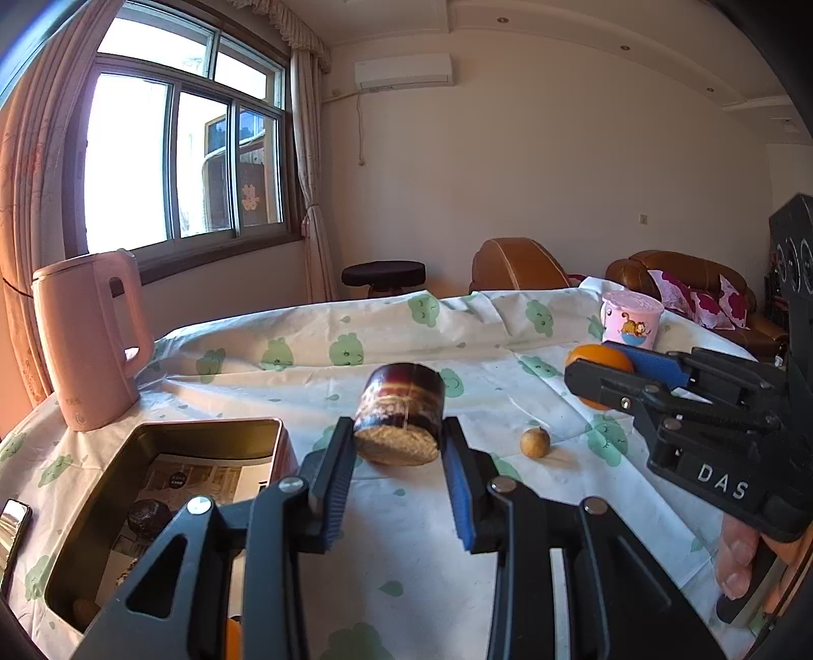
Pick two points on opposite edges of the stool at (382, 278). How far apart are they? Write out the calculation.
Physical span ~ 56.3 cm
Opposite edges: (342, 282), (424, 274)
Apparent span = sqrt((424 - 342)**2 + (282 - 274)**2) = 82 px
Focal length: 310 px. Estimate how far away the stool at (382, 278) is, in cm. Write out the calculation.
Distance = focal length * physical span / apparent span = 310 * 56.3 / 82 = 212.8 cm
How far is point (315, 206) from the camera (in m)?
2.13
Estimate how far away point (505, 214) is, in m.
2.22
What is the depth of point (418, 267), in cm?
209.9
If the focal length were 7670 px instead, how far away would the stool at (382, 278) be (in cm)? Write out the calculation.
Distance = focal length * physical span / apparent span = 7670 * 56.3 / 82 = 5266.1 cm
